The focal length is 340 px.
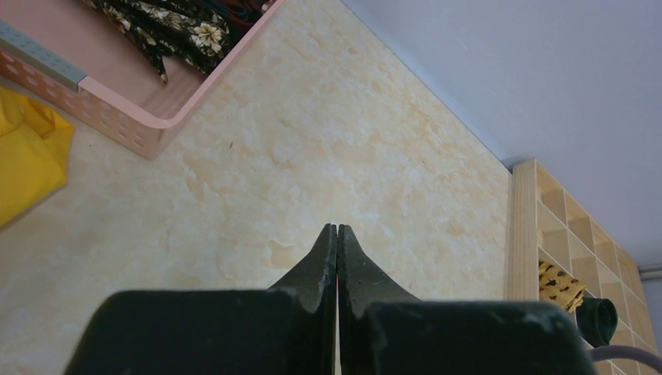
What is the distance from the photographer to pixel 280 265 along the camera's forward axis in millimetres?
357

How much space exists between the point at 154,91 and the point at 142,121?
0.397 feet

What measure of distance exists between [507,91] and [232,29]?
52.8 centimetres

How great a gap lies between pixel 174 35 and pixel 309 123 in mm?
185

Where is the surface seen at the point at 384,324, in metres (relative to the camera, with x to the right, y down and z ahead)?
(0.005, 0.013, 0.033)

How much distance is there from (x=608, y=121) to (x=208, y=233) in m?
0.713

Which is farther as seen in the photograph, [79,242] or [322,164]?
[322,164]

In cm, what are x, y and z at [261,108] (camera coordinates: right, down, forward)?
(-9.1, -9.8, 41.5)

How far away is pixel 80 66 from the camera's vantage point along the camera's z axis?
1.022 ft

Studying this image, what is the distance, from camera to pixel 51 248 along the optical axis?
0.255m

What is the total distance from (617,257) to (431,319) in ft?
3.333

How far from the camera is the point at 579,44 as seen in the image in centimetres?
54.6

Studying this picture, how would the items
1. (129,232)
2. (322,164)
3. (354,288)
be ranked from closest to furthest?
(354,288), (129,232), (322,164)

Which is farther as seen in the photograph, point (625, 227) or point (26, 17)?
point (625, 227)

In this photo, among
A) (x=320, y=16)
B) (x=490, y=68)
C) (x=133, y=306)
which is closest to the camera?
(x=133, y=306)

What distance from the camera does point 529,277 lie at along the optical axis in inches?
21.81

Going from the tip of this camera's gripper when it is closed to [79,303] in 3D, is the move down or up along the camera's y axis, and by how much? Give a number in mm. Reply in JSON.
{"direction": "down", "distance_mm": 68}

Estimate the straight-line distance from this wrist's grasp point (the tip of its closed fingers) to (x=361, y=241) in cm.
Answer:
28.7

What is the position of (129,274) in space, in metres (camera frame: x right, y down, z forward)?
(-0.171, 0.072, 0.277)

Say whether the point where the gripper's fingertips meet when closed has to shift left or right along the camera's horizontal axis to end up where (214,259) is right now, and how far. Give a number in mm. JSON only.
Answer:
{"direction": "left", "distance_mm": 116}

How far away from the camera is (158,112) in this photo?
0.336m

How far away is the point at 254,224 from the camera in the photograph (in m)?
0.356

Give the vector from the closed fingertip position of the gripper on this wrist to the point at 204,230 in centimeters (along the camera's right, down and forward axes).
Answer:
(-12.7, 2.2, 17.5)

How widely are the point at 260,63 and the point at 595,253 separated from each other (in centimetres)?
77.4

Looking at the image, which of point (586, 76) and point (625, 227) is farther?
point (625, 227)

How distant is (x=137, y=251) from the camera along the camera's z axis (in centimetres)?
28.7

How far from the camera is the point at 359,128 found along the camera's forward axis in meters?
0.504
